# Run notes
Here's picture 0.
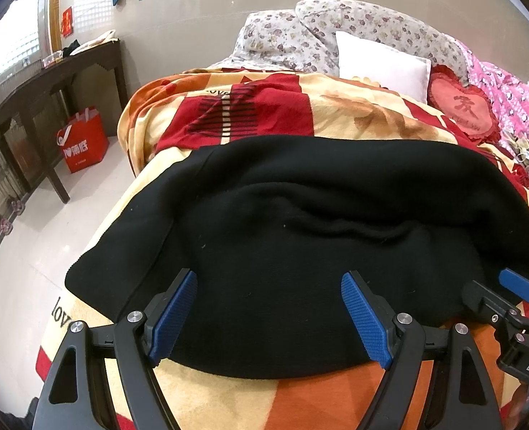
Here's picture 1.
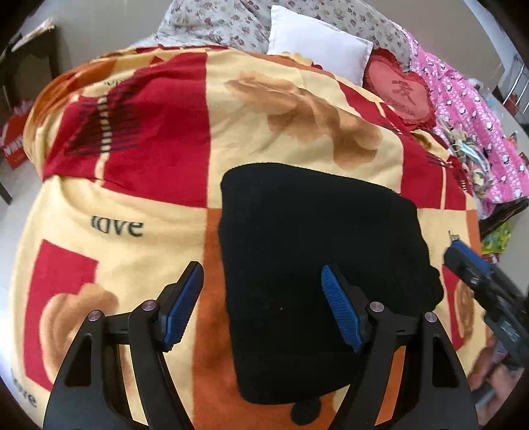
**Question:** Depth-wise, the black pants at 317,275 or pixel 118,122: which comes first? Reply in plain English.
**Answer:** Comparing the black pants at 317,275 with pixel 118,122, the nearer to the camera is the black pants at 317,275.

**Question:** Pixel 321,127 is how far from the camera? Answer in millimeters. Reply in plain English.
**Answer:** The range from the camera to pixel 321,127 is 198 mm.

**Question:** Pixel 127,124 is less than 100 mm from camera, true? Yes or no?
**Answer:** No

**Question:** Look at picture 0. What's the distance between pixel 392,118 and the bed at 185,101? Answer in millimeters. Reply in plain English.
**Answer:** The 3D distance between pixel 392,118 and the bed at 185,101 comes to 320 mm.

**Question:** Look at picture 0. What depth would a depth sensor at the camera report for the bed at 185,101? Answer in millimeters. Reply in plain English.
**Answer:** The camera sees the bed at 185,101 at a depth of 311 mm.

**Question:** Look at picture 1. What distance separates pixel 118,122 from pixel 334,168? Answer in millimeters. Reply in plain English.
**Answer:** The distance of pixel 118,122 from pixel 334,168 is about 254 mm.

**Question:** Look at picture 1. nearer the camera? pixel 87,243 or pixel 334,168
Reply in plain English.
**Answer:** Looking at pixel 87,243 and pixel 334,168, the camera sits closer to pixel 87,243.

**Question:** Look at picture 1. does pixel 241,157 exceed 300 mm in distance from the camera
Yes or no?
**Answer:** No

